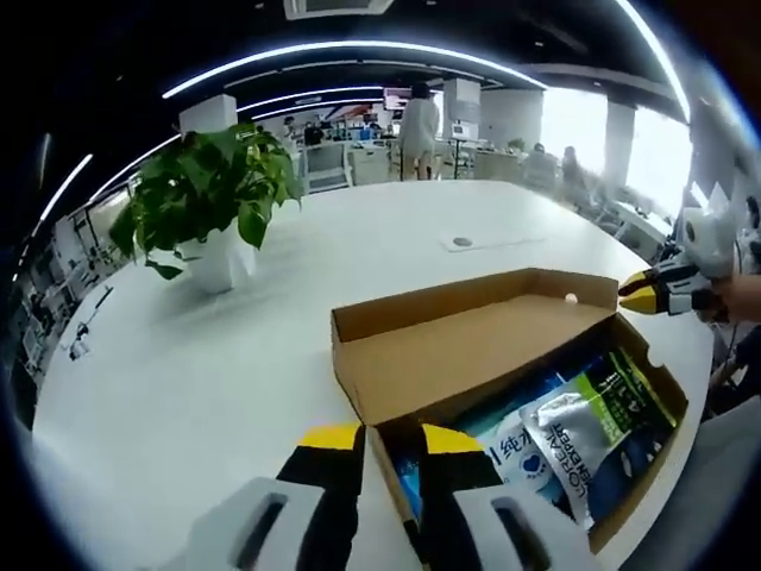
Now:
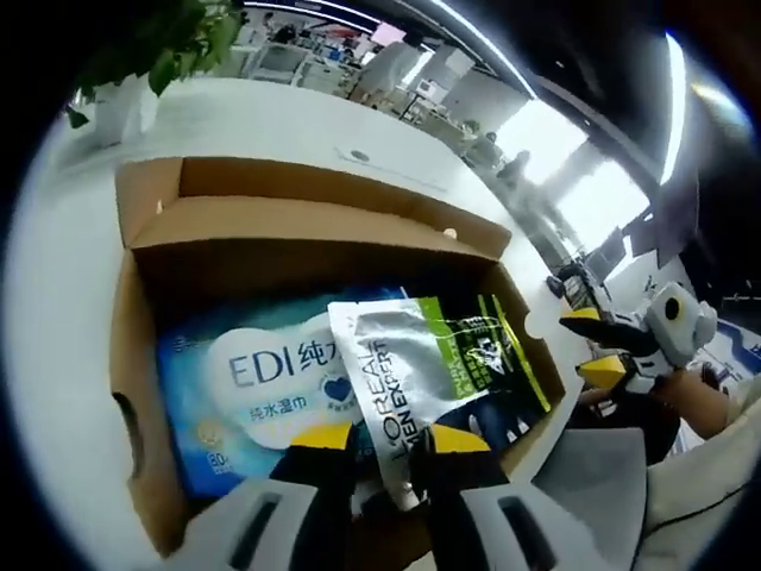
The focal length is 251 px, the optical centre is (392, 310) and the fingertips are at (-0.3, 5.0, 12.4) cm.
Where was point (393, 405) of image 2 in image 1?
[573, 463]
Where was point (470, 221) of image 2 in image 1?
[582, 281]
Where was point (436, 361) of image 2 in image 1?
[594, 422]
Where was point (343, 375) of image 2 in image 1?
[535, 453]
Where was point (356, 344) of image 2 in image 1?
[542, 431]
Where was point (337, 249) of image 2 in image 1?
[508, 375]
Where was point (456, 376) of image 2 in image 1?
[608, 428]
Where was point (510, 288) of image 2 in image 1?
[631, 333]
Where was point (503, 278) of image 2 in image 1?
[624, 327]
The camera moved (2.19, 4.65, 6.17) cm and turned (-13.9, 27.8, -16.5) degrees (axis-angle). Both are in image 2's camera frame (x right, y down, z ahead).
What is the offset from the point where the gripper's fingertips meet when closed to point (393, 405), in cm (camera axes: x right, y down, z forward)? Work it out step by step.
In image 1: (573, 463)
Lens distortion: too large to triangulate
Depth by eye ≈ 12.3 cm
Right of the camera ≈ 0.0 cm
Down from the camera ≈ 4.9 cm
Offset = (right, down, depth) − fingertips = (0.0, 4.9, 12.3) − (-0.3, 5.0, 12.4) = (0.3, -0.1, -0.1) cm
Between the fingers? yes
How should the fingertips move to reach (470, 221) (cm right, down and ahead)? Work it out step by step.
In image 1: (582, 281)
Lens distortion: too large to triangulate
Depth by eye ≈ 27.1 cm
Right of the camera ≈ 9.1 cm
Down from the camera ≈ -10.4 cm
Offset = (right, down, depth) − fingertips = (9.1, -10.4, 27.1) − (-0.3, 5.0, 12.4) = (9.4, -15.4, 14.7) cm
Between the fingers? no
